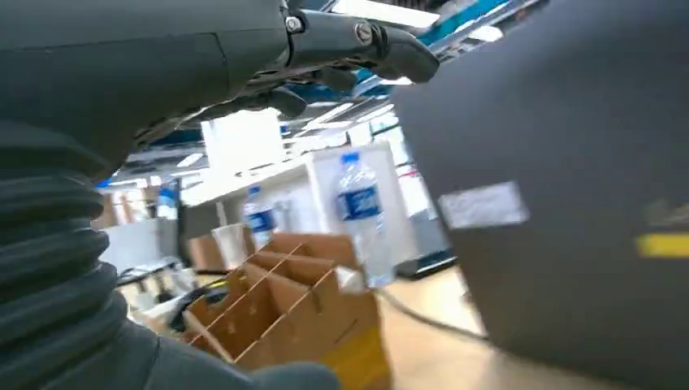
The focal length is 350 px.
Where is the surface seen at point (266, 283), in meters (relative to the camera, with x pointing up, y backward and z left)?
(-0.088, -0.351, 0.084)

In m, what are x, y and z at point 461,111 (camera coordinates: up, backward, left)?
(0.055, -0.226, -0.072)

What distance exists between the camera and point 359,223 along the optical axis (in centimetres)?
57.9

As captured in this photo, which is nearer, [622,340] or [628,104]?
[628,104]

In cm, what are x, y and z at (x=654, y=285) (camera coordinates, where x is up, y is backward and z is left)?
(-4.8, -18.7, -16.5)

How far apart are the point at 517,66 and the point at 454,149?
0.069 meters

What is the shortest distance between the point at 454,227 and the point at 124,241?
1.677 meters

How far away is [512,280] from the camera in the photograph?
25.7 centimetres

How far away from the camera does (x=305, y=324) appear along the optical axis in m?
0.264

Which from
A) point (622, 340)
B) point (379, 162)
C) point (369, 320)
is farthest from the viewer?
point (379, 162)

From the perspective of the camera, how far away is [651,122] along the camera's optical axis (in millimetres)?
158

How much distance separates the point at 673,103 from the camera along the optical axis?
0.490 ft

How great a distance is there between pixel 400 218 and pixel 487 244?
0.439 meters

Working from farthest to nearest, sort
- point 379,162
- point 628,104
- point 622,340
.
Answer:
1. point 379,162
2. point 622,340
3. point 628,104

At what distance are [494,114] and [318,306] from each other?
185 mm

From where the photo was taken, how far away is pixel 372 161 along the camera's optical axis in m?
0.676

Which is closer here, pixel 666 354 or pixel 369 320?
pixel 666 354

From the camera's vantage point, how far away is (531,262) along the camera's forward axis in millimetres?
236

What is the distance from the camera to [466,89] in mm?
216

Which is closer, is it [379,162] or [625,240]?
[625,240]

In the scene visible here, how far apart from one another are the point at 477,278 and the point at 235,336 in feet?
0.754

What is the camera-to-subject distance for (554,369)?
271mm

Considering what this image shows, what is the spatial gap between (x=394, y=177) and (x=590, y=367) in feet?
1.609
